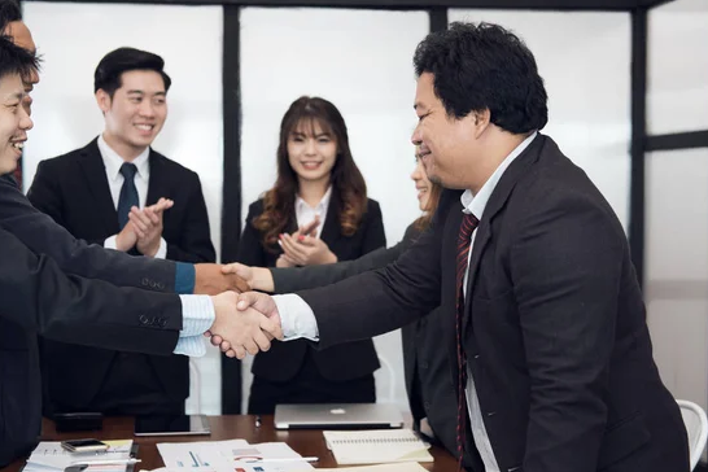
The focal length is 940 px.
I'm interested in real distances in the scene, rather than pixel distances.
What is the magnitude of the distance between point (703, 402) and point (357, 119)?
211cm

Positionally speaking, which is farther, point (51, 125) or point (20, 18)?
point (51, 125)

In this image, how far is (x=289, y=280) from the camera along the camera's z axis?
3175 millimetres

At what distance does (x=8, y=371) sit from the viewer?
7.66 ft

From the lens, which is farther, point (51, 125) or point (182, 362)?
point (51, 125)

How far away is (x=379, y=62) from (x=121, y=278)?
87.9 inches

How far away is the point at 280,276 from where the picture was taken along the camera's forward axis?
3.19 metres

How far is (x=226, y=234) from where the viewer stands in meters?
4.64

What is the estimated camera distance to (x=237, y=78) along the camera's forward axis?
464 cm

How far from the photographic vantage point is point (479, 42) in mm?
1988

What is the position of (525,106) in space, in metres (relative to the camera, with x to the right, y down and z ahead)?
(0.36, -0.27, 1.98)

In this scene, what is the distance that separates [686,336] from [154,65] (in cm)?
269

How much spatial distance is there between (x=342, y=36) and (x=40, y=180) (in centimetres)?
176

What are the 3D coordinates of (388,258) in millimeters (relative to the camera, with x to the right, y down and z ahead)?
(119, 79, 3267)

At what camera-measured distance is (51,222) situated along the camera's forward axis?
2878 millimetres

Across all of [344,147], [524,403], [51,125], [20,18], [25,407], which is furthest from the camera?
[51,125]

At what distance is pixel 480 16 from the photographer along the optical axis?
4.76m

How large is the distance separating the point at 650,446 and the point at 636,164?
124 inches

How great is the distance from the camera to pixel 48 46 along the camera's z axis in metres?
4.57

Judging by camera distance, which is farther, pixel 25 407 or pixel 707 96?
pixel 707 96

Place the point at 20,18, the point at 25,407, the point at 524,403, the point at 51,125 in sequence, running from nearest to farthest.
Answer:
1. the point at 524,403
2. the point at 25,407
3. the point at 20,18
4. the point at 51,125

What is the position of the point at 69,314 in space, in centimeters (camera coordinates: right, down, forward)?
(-63, 17, 209)

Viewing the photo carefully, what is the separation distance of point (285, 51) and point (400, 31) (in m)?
0.58
